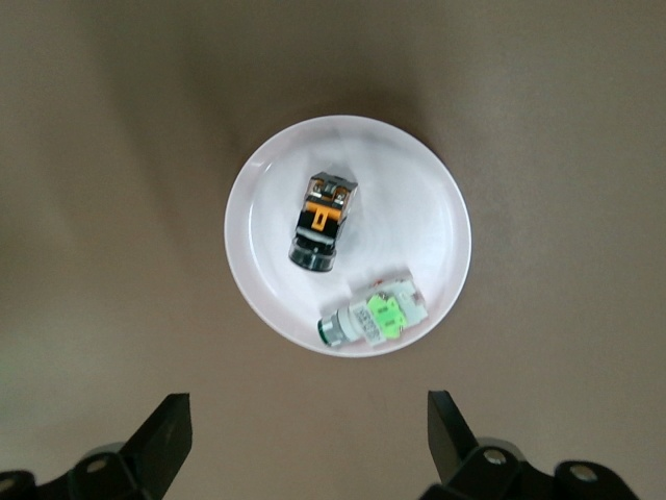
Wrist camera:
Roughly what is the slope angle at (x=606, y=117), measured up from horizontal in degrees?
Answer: 0
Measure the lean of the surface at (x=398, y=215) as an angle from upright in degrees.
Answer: 87
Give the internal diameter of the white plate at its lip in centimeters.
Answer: 17.6
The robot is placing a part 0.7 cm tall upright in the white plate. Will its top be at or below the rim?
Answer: yes
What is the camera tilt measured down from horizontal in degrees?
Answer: 68
